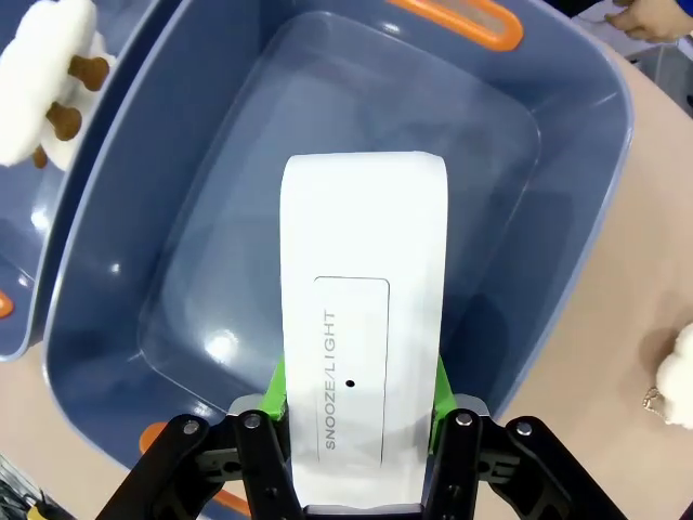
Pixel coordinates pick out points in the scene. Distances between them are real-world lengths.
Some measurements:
Kindly provide the distance between the spot at (314, 345) and the spot at (498, 284). Tell me briefly.
~13 cm
Give me the range from the camera to the spot at (314, 345). Tell me briefly.
Roughly 11 cm from the viewpoint.
Would you say the spot at (514, 360) or the spot at (17, 176) is farther from the camera? Tell me briefly.
Looks like the spot at (17, 176).
Estimate the camera's range to the spot at (80, 20). Tell me briefly.
Approximately 14 cm.
Roughly how much farther back than the spot at (498, 284) is the spot at (556, 411)? Tell me briefly.
4 cm farther.
Is the spot at (528, 92) less than 9 cm away from where the picture was taken?
No
